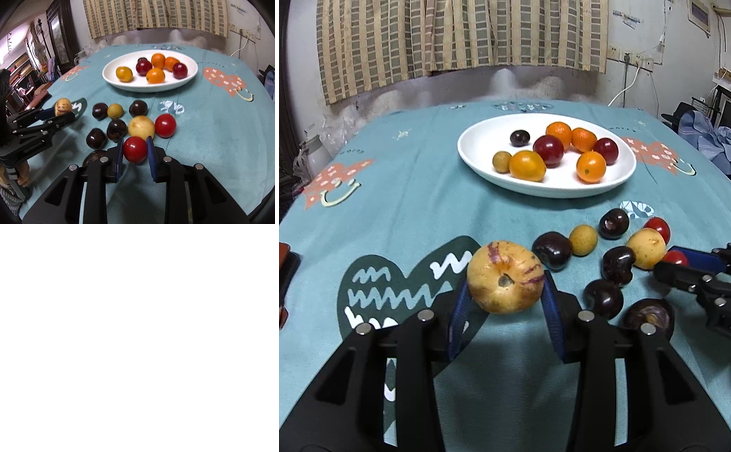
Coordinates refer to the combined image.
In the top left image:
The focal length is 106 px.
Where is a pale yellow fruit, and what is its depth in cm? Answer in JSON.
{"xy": [141, 128], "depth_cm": 12.7}
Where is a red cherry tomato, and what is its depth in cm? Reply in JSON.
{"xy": [135, 149], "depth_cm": 10.4}
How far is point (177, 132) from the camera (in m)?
0.143
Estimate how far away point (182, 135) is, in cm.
13.8
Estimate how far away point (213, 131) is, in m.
0.128
